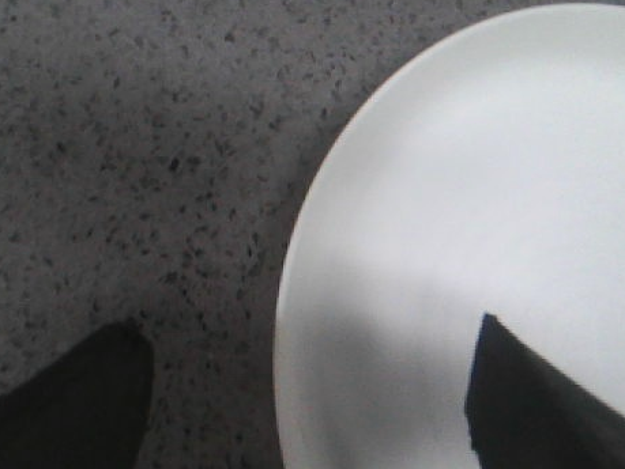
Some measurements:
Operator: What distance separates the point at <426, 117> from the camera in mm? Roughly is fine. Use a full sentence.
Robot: The distance from the camera to the point at <426, 117> is 180 mm.
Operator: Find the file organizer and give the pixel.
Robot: No file organizer in view, so I can't say.
